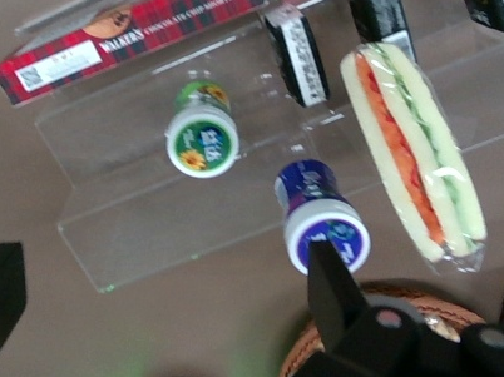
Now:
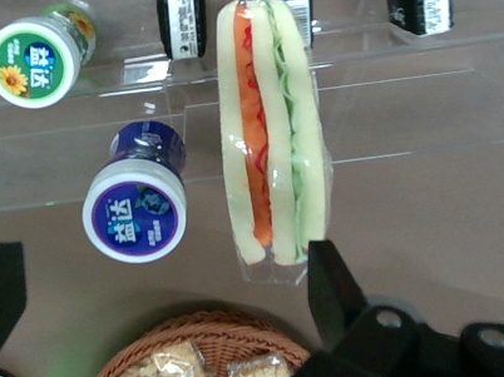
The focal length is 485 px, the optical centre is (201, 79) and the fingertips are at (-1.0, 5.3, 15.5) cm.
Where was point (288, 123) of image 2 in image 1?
[429, 144]
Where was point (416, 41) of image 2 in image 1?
out of view
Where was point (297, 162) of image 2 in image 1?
[447, 173]
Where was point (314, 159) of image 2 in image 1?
[458, 167]
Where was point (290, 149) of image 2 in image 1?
[437, 165]
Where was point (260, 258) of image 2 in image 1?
[440, 255]
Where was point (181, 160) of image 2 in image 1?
[336, 186]
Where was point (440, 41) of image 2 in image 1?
out of view
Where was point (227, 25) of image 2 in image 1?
[352, 74]
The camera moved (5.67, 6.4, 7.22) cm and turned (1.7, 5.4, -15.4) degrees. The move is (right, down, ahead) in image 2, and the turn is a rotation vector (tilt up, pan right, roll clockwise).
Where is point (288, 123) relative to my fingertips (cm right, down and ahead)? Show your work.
Same point in image 1: (429, 144)
Lens distortion: small
Without the rotation = (429, 144) rotated by (-1.7, -5.4, 15.4) degrees = (351, 206)
Shift in y = 206 - 123 = 83 px
Pixels from centre = 206 - 79 = 127 px
Depth = (focal length * move down - pixels from centre * move ahead) / shift = (485 * 6.4 - 127 * 7.22) / 83 = (3104 - 916.94) / 83 = 2187.06 / 83 = 26.4 cm
Right of the camera = (x - centre x) * depth / focal length = (288 - 201) * 26.4 / 485 = 4.7 cm
Down from the camera = (y - centre y) * depth / focal length = (123 - 79) * 26.4 / 485 = 2.4 cm
Offset = (right, down, depth) - fingertips = (4.7, 2.4, 26.4) - (-1.0, 5.3, 15.5) = (5.7, -2.9, 10.9) cm
Would the fingertips close on that exact spot? no
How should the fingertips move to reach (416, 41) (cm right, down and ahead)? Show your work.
Same point in image 1: out of view, so can't triangulate
Depth by eye ≈ 32.9 cm
Right of the camera = (x - centre x) * depth / focal length = (416 - 201) * 32.9 / 485 = 14.6 cm
Down from the camera = (y - centre y) * depth / focal length = (41 - 79) * 32.9 / 485 = -2.6 cm
Offset = (right, down, depth) - fingertips = (14.6, -2.6, 32.9) - (-1.0, 5.3, 15.5) = (15.6, -7.9, 17.4) cm
Would the fingertips close on that exact spot? no
